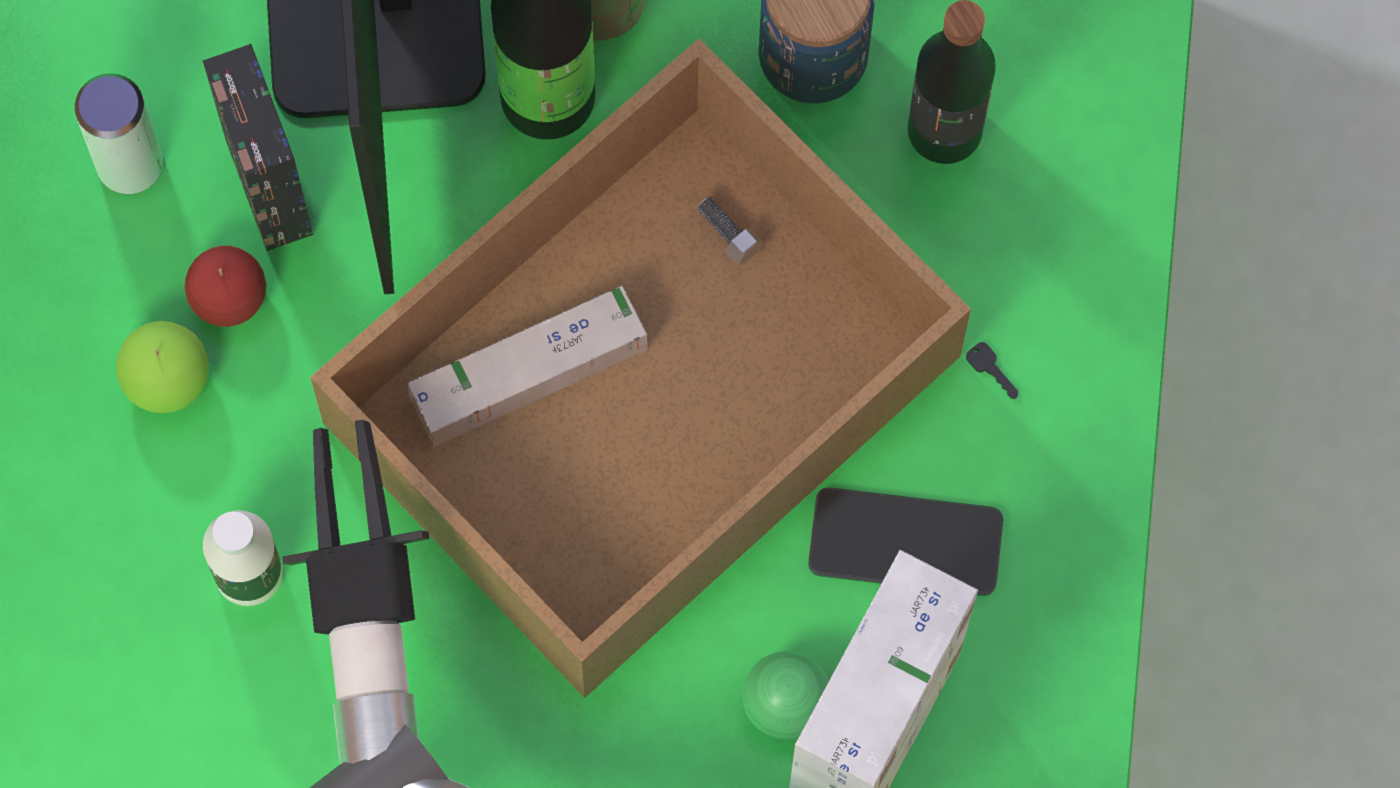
How far apart, point to point, are the box near column 885, row 680 and the can near column 119, row 133? Measure in metres. Leave out the unit.

0.73

How far apart, point to point, are the key near column 989, row 366 and the ball near column 783, row 693? Measure in metres. Leave out the unit.

0.33

How far apart, point to point, are the spot at pixel column 202, row 305 and the spot at pixel column 443, row 229? Measure in metres. Leave out the unit.

0.20

How far apart, point to point, are the spot at pixel column 1367, row 286 and the spot at pixel column 871, row 769? Measure in metres. Leave out the unit.

1.19

How far apart, point to point, are the spot at pixel column 1036, row 275 and the spot at pixel column 1254, row 553? Measure in metres. Leave out the unit.

0.70

How far from the camera would you say the key near column 989, row 366 is? Measure in metres. Leave out the unit.

3.26

How much more distant than the ball near column 783, row 693 is the spot at pixel column 1367, row 286? Measure in metres. Leave out the unit.

0.86

At what distance from the camera does the box near column 885, row 680 appear? Measure in metres. Leave out the unit.

2.98

